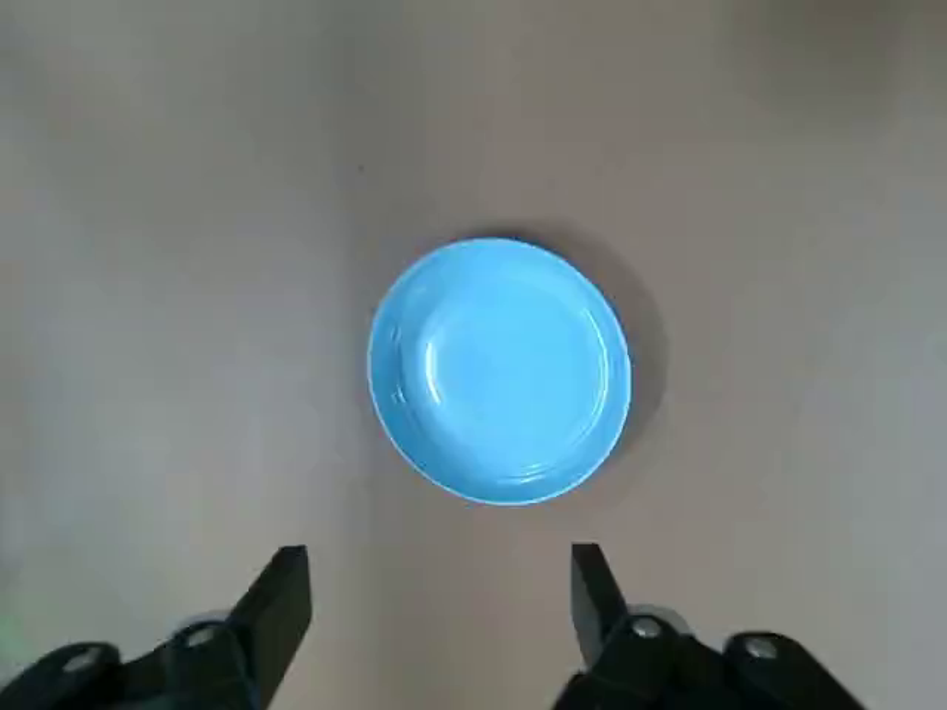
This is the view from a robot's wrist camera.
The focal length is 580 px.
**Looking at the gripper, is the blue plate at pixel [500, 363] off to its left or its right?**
Right

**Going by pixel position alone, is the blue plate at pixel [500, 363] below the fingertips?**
No

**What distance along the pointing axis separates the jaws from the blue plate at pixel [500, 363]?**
27.0 centimeters

